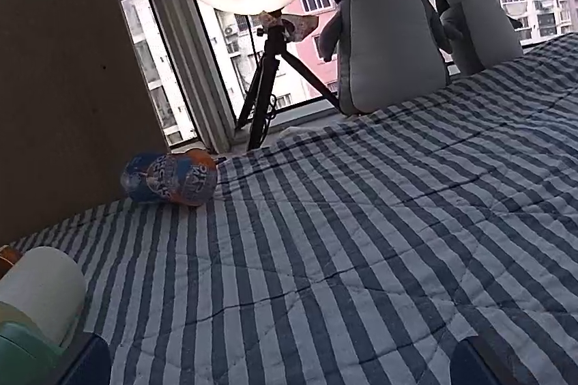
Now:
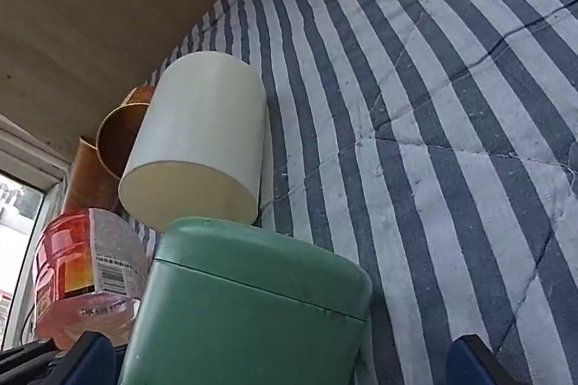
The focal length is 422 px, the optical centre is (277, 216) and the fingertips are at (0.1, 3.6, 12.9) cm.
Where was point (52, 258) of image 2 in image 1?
out of view
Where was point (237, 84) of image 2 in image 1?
[70, 282]
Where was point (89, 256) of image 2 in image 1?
out of view
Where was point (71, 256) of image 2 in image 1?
out of view
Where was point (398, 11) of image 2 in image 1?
[183, 274]
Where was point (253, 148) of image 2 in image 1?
[63, 324]
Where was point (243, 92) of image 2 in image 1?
[71, 288]
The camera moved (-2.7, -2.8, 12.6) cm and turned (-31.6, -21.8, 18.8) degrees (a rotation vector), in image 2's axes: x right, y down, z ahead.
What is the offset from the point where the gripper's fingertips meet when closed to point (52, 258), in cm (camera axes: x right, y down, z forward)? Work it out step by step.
In image 1: out of view, so can't triangulate
Estimated depth ≈ 23.8 cm
Right of the camera ≈ -14.2 cm
Down from the camera ≈ 2.6 cm
Offset = (right, down, depth) − fingertips = (-14.2, 2.6, 23.8) − (0.1, 3.6, 12.9) = (-14.3, -1.0, 10.9) cm
Between the fingers? no
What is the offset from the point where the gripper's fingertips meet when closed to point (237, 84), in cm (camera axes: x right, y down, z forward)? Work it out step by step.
In image 1: (70, 282)
Lens distortion: too large to triangulate
Estimated depth ≈ 23.0 cm
Right of the camera ≈ -2.2 cm
Down from the camera ≈ -7.5 cm
Offset = (right, down, depth) − fingertips = (-2.2, -7.5, 23.0) − (0.1, 3.6, 12.9) = (-2.3, -11.1, 10.1) cm
Between the fingers? no
